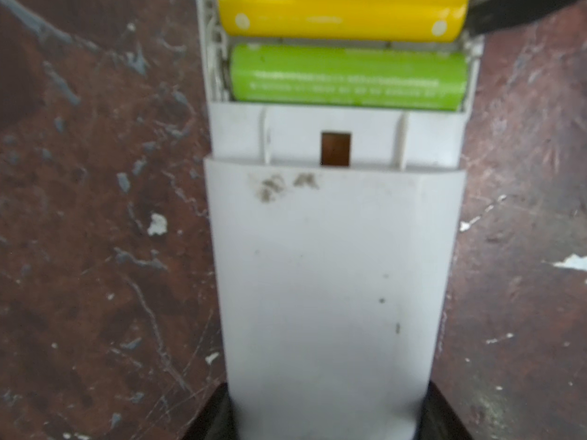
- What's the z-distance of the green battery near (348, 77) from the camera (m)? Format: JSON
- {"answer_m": 0.058}
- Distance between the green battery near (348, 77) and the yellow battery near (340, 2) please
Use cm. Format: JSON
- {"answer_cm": 1.1}
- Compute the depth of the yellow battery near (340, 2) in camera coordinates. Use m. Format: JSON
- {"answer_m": 0.054}
